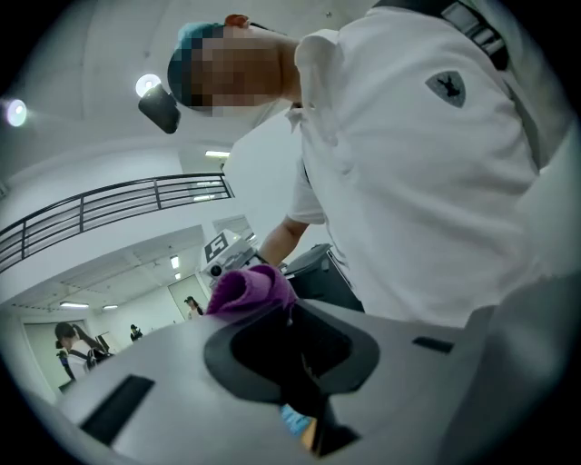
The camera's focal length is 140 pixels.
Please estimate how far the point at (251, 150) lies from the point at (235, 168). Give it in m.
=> approximately 0.61 m
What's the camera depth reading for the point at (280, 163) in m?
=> approximately 1.99 m
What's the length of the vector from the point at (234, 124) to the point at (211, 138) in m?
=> approximately 1.04 m
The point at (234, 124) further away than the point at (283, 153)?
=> yes
